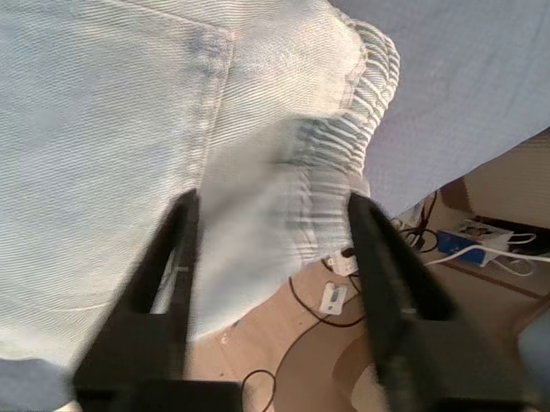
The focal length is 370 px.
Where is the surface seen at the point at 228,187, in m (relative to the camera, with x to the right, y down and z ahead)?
(-0.025, -0.010, 0.191)

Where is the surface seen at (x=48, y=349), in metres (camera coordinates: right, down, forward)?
(-0.124, 0.079, 0.190)

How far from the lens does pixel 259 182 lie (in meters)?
0.192

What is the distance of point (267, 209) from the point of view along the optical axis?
19.0cm

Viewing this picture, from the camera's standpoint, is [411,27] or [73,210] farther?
[411,27]

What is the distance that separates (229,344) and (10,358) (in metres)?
0.703

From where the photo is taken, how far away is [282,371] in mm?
901

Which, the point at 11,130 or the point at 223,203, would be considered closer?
the point at 11,130

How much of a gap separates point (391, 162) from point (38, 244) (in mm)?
263

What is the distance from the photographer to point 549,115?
436mm

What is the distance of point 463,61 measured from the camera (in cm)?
32.4

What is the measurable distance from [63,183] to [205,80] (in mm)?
82

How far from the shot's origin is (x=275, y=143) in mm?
191

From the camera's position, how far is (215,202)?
191mm

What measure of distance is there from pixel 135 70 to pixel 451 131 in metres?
0.291

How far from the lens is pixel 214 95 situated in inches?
6.89

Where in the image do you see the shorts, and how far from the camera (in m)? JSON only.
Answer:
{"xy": [44, 142], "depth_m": 0.154}

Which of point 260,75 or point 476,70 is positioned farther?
point 476,70
